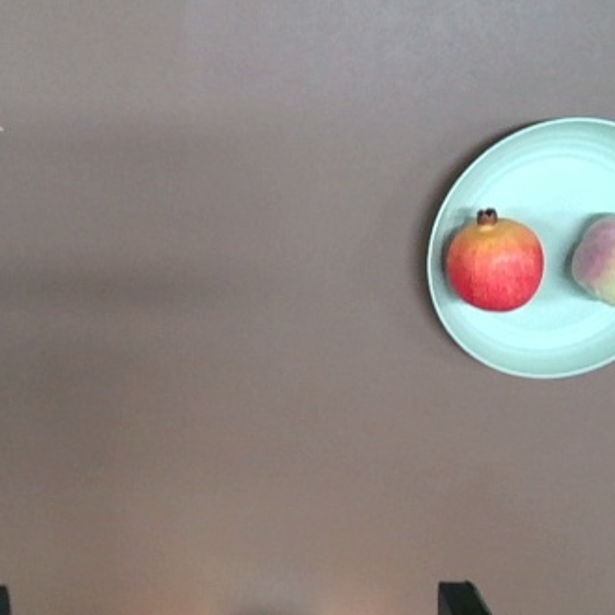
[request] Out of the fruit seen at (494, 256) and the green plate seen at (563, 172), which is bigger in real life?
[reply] the green plate
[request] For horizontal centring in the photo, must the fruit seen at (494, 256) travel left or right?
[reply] left
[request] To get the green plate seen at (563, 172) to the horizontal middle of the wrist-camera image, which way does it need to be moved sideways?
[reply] left
